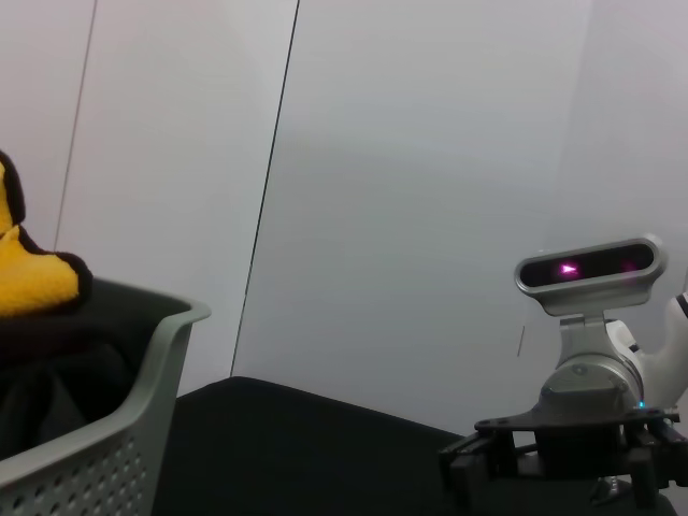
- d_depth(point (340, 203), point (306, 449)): 168 millimetres
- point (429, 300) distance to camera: 896 millimetres
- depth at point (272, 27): 827 millimetres
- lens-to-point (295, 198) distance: 910 millimetres
